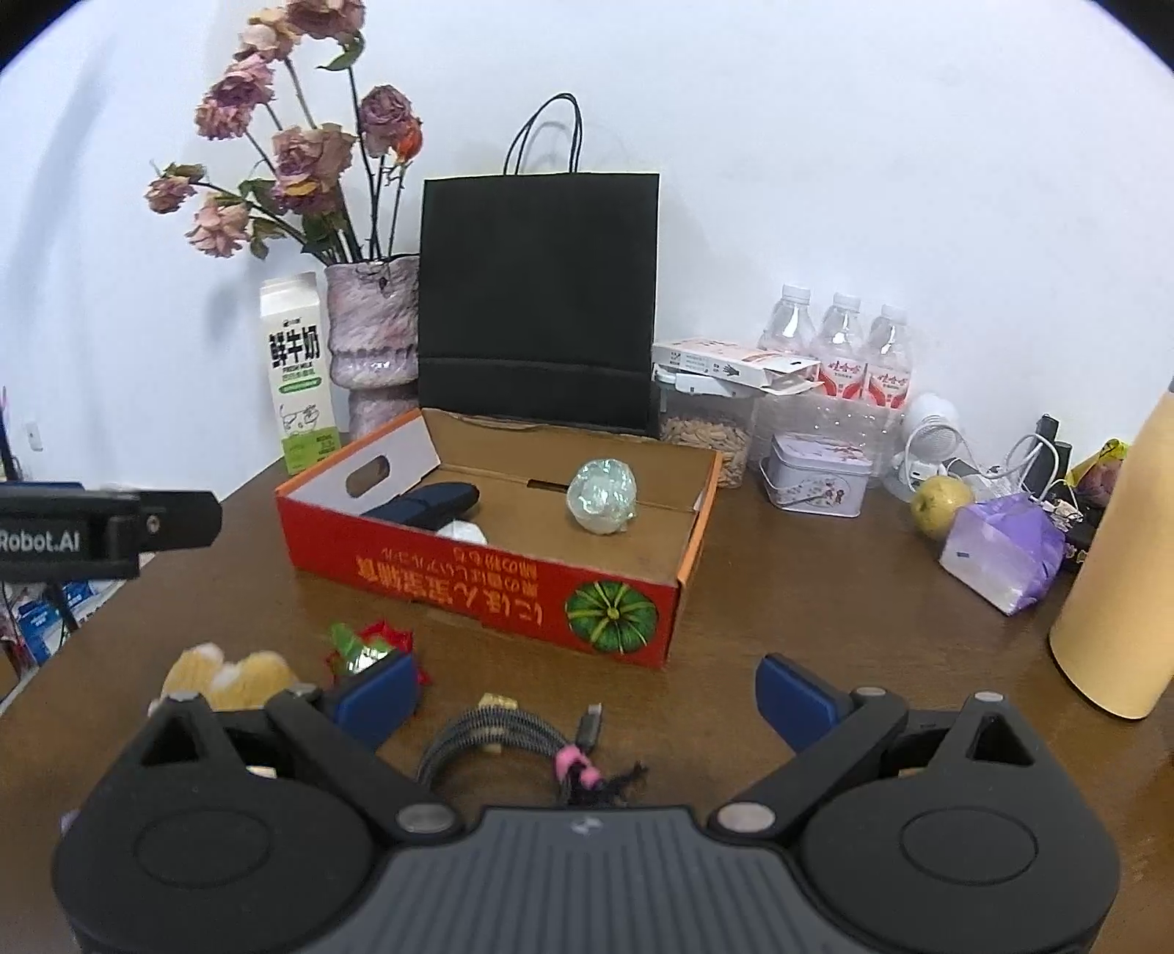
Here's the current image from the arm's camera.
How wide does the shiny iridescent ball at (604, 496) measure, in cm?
About 6.1 cm.

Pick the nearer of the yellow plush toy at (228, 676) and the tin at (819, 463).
The yellow plush toy.

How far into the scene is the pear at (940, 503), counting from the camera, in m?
About 0.477 m.

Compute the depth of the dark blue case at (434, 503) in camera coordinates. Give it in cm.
About 45.2 cm.

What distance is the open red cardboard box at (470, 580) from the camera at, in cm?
About 35.9 cm.

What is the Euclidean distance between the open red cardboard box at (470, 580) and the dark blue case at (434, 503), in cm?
About 12.1 cm.

